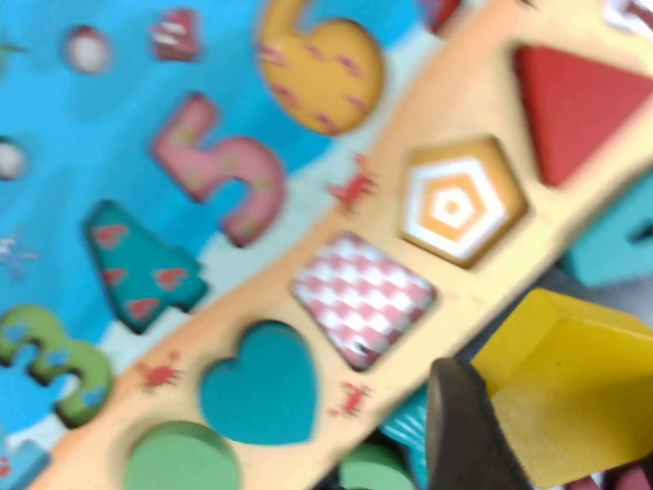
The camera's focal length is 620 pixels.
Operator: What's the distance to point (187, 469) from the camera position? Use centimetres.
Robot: Looks like 18 centimetres.
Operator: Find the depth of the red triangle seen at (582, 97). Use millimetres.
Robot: Approximately 154 millimetres.
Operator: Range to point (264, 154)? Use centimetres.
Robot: Around 17 centimetres.
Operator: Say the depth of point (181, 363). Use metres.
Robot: 0.18 metres from the camera.
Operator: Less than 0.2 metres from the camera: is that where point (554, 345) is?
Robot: yep
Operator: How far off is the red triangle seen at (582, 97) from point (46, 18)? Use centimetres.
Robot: Approximately 14 centimetres.
